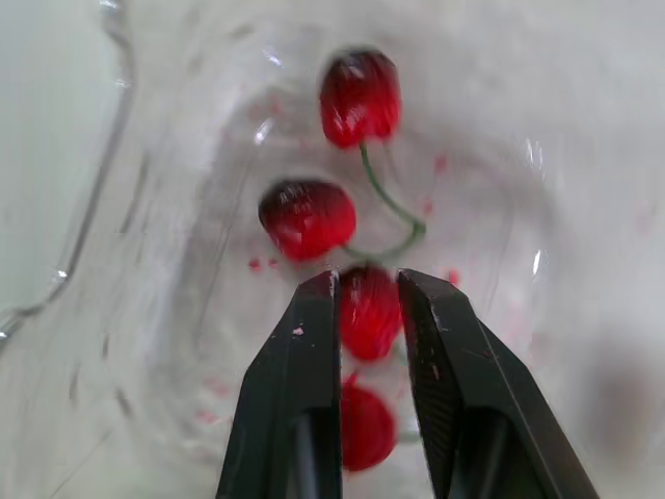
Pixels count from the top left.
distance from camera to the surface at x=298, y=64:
14.4 cm.
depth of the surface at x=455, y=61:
14.5 cm.
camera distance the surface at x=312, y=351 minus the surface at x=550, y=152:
-8.0 cm.
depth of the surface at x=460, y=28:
14.8 cm.
